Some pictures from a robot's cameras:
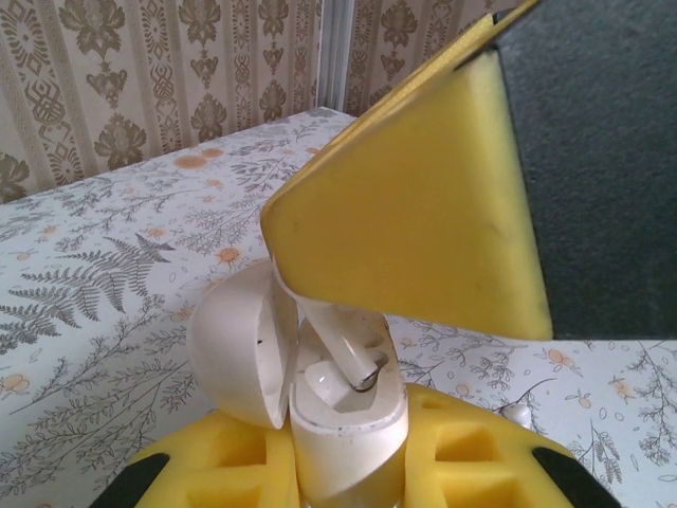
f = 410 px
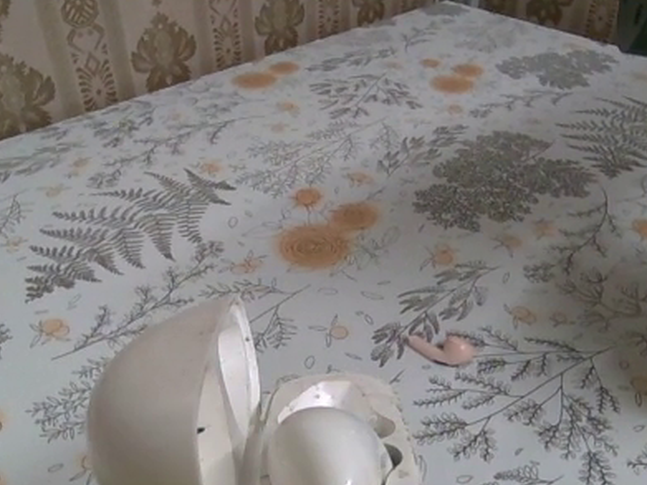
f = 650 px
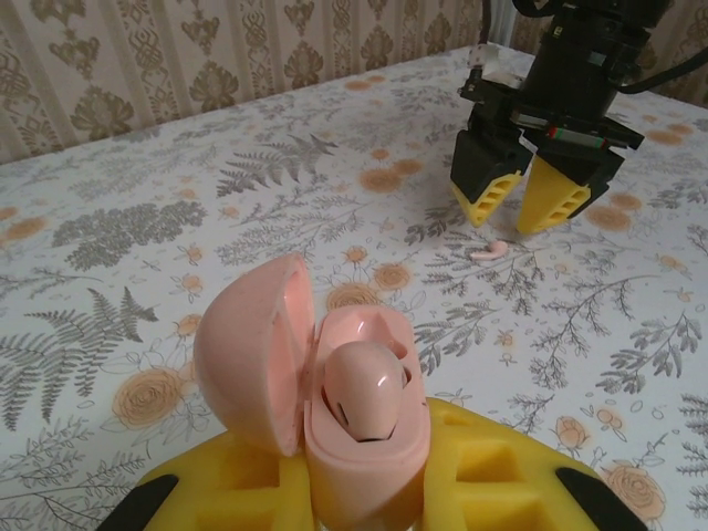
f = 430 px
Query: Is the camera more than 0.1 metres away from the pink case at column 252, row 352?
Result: no
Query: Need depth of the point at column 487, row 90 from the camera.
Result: approximately 0.289 metres
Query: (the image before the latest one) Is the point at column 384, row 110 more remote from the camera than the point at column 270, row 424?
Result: yes
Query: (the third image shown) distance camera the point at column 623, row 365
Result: approximately 0.281 metres
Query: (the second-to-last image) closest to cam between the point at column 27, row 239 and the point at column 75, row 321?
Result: the point at column 75, row 321
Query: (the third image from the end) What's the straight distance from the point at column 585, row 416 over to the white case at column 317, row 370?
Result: approximately 0.289 metres
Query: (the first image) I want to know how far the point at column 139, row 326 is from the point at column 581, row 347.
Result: approximately 0.352 metres
